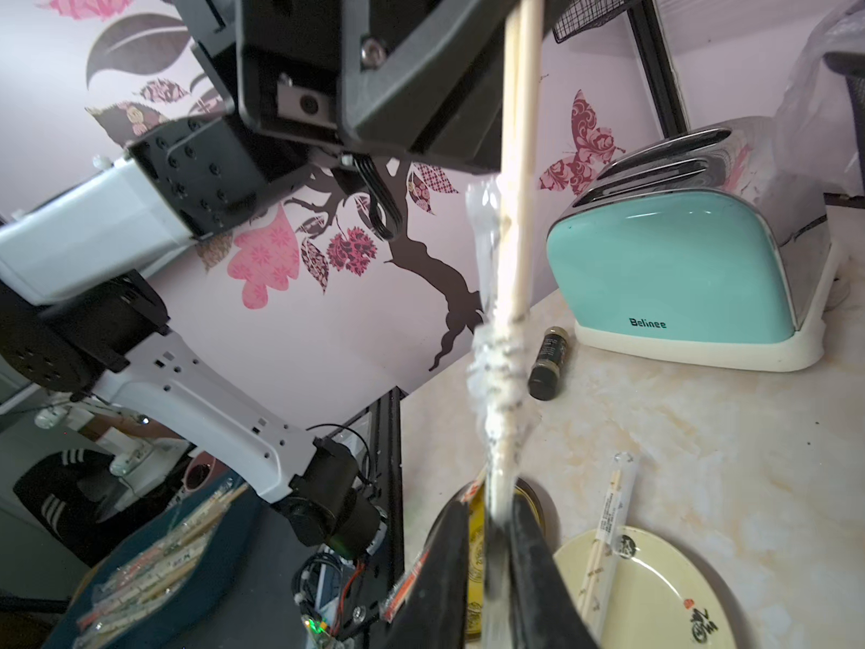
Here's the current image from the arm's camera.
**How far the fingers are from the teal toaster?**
Approximately 334 mm

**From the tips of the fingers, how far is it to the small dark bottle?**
Approximately 425 mm

